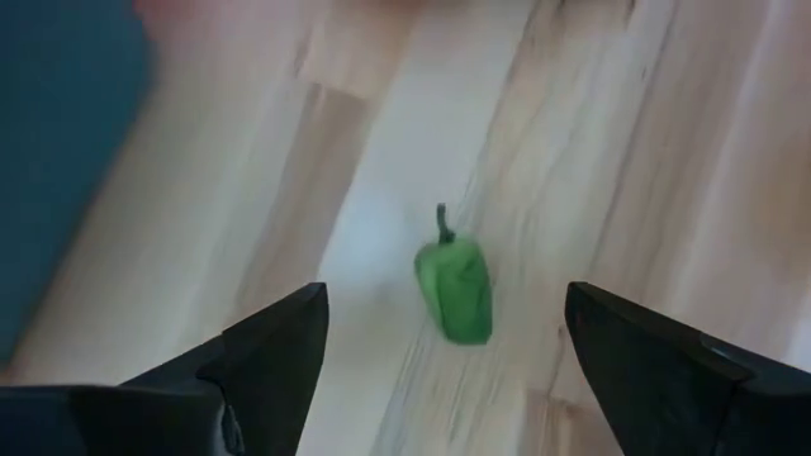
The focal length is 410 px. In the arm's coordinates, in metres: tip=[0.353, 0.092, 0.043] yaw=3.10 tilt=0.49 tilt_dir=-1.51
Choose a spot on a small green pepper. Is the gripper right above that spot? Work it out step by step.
Small green pepper: pixel (455, 285)
Where the gripper would land: (444, 301)
Offset right in the picture ≈ 0.004 m
Offset up in the picture ≈ 0.005 m
Picture right, in the arm's axes = (cos(yaw), sin(yaw)) = (cos(3.10), sin(3.10)) = (-0.999, 0.042)
Picture up, in the arm's axes = (-sin(yaw), cos(yaw)) = (-0.042, -0.999)
Move = offset right · picture right + offset up · picture up = 0.004 · (-0.999, 0.042) + 0.005 · (-0.042, -0.999) = (-0.004, -0.005) m
Target = tip + move = (0.353, 0.092) + (-0.004, -0.005) = (0.349, 0.087) m
Distance to move = √((-0.004)² + (-0.005)²) = 0.006 m
Lined up (within 0.02 m)? 0.006 < 0.02, so yes
